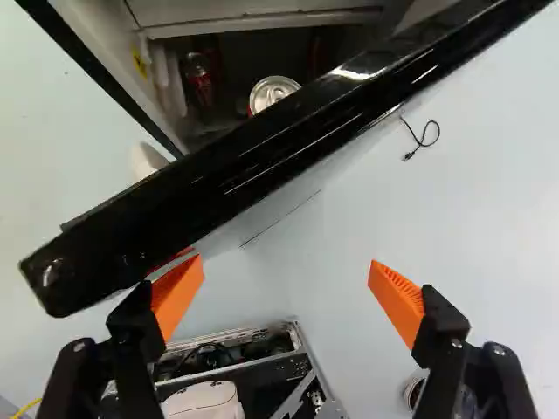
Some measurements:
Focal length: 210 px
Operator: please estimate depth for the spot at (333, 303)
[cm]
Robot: 91.4 cm
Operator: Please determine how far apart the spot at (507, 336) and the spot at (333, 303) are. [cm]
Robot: 97.2 cm
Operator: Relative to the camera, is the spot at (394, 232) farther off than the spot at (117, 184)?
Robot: yes
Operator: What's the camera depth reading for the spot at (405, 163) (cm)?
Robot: 105.3 cm
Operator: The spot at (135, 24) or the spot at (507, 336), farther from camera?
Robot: the spot at (507, 336)
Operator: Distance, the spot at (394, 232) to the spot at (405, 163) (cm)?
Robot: 35.7 cm
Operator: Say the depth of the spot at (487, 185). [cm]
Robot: 110.1 cm
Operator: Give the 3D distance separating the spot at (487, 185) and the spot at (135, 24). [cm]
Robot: 151.8 cm
